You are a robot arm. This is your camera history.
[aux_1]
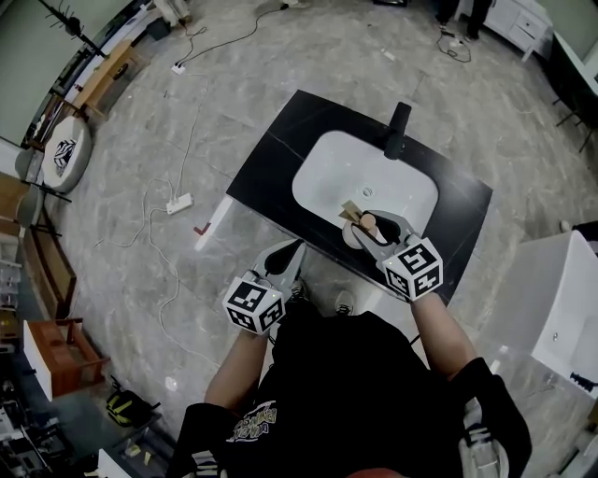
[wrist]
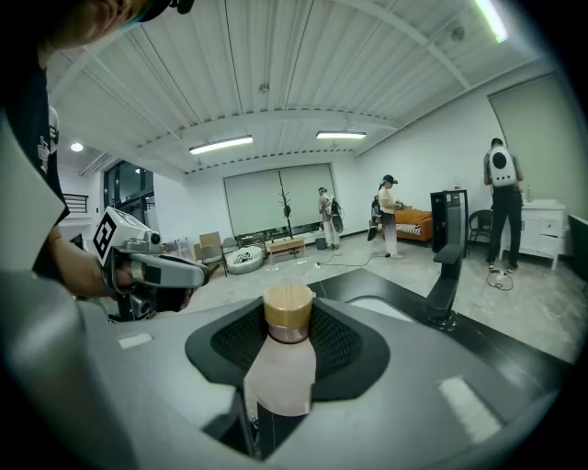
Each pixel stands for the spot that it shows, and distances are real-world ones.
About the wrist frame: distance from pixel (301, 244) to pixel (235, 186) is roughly 258 cm
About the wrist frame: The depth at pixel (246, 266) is 283 cm.
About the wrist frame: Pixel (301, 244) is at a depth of 322 cm.
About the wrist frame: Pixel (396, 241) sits 211 cm from the camera.
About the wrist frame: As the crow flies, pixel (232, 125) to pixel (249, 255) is 258 cm.
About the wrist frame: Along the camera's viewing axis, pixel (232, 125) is 180 cm out.
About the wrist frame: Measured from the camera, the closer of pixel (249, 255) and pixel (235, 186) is pixel (249, 255).
